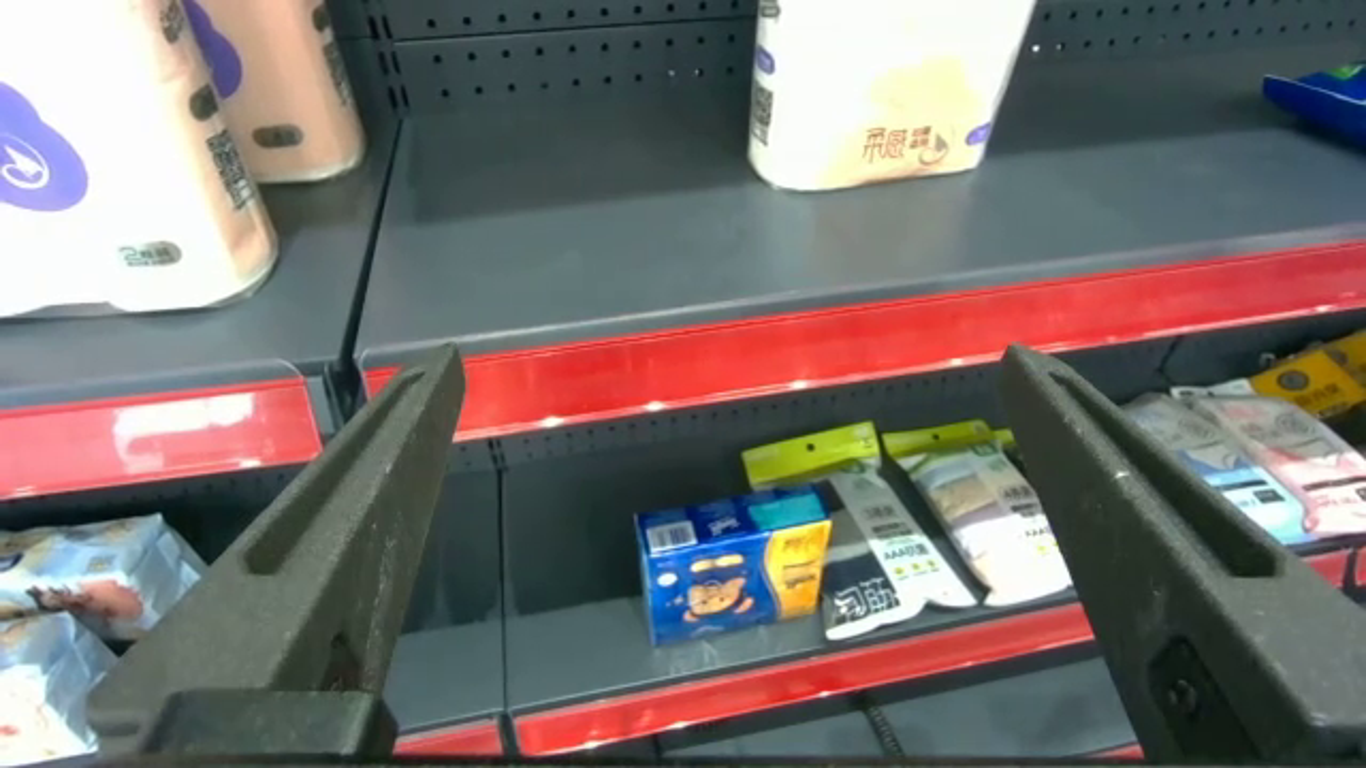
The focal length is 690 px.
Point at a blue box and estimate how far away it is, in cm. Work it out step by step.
Location: (733, 551)
Opposite edges: (644, 580), (827, 545)
Span in pixels = √((827 - 644)² + (580 - 545)²) = 186 px
True span ≈ 16.1 cm
Distance from the camera = focal length × true span / span in pixels = 690 × 16.1 / 186 = 59.7 cm
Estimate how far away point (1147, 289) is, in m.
0.380
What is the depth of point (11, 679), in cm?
65.9
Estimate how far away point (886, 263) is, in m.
0.373
